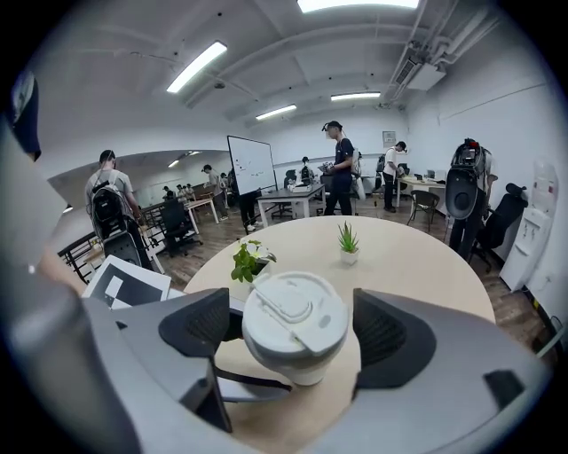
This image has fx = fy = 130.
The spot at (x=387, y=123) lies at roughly 305.3 cm from the camera.
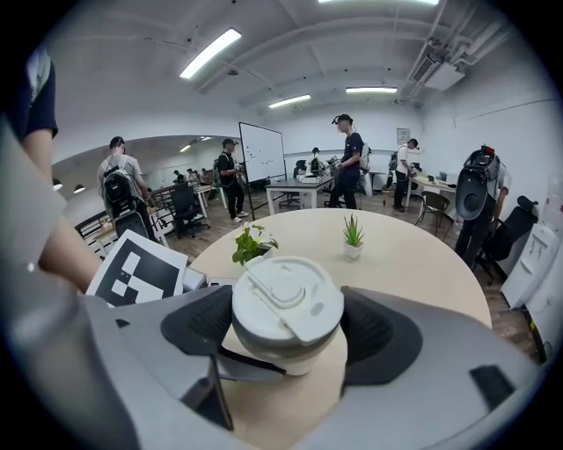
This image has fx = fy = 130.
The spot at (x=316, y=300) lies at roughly 7.3 cm from the camera.
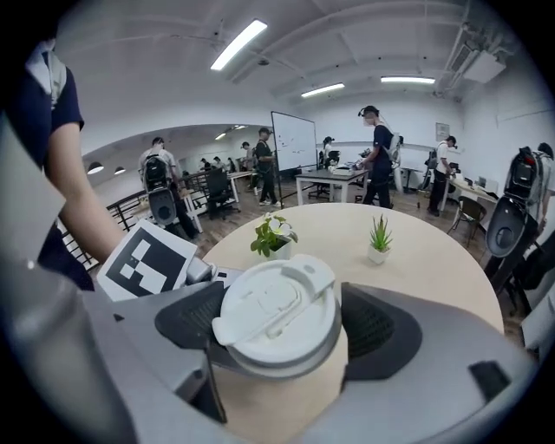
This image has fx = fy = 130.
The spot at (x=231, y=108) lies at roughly 273.5 cm from the camera.
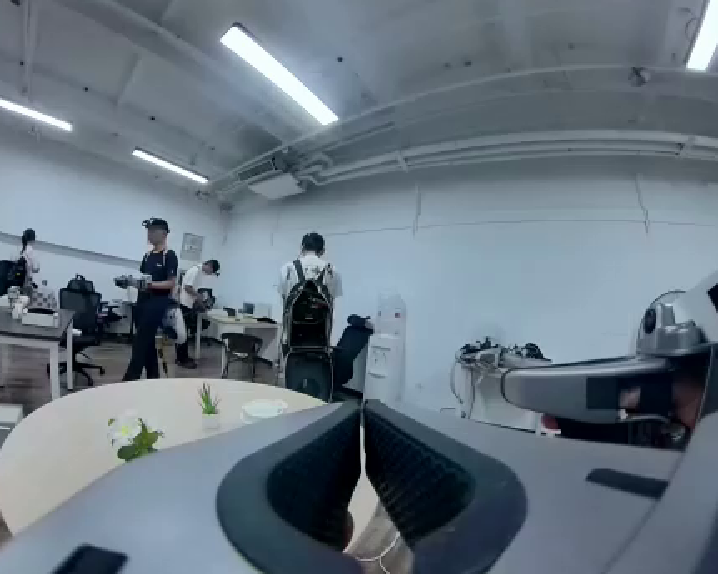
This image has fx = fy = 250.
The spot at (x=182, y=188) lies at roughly 413.0 cm from the camera.
